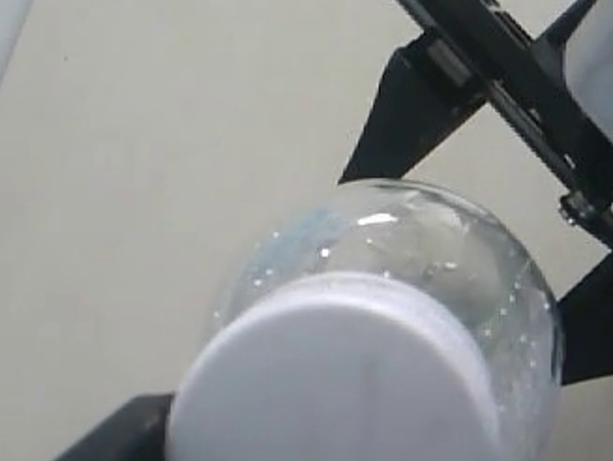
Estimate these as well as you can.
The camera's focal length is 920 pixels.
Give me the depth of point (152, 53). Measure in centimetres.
42.7 cm
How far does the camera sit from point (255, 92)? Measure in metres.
0.399 m
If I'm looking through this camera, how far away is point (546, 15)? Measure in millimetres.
361 mm
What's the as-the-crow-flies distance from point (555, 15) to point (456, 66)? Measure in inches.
5.5 in
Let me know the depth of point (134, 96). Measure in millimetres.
422 mm
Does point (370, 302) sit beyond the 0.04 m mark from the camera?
Yes
